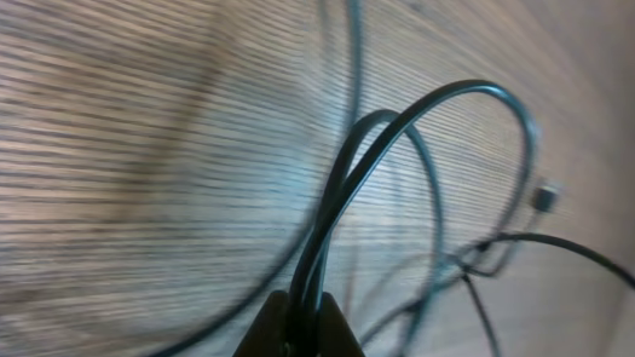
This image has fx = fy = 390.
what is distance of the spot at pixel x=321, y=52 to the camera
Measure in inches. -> 5.9
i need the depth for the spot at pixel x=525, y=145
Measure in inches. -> 11.5
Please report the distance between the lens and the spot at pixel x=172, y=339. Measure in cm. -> 13.7
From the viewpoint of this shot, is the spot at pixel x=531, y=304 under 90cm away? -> yes
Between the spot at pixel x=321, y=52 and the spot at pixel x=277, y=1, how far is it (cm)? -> 2.6
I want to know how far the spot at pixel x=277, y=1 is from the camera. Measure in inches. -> 5.2
